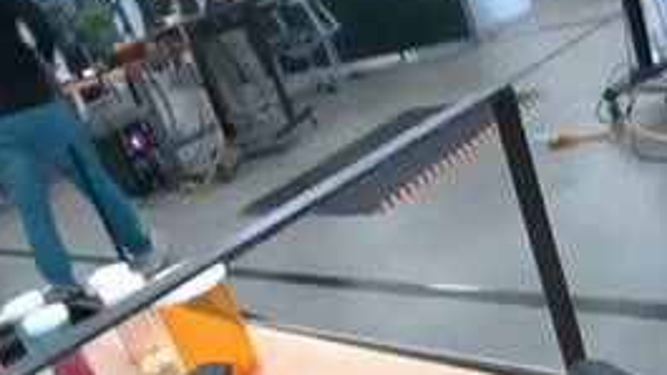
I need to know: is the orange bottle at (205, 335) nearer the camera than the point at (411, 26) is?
yes
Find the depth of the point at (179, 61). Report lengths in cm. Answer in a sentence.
The distance from the camera to the point at (179, 61) is 436.4 cm.
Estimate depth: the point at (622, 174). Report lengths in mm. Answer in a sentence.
The depth of the point at (622, 174) is 2697 mm.
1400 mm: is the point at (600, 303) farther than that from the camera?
yes
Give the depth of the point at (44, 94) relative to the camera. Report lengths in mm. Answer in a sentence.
The depth of the point at (44, 94) is 2808 mm.
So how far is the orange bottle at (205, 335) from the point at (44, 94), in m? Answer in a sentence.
The real-world distance between the orange bottle at (205, 335) and the point at (44, 94) is approximately 2.536 m.
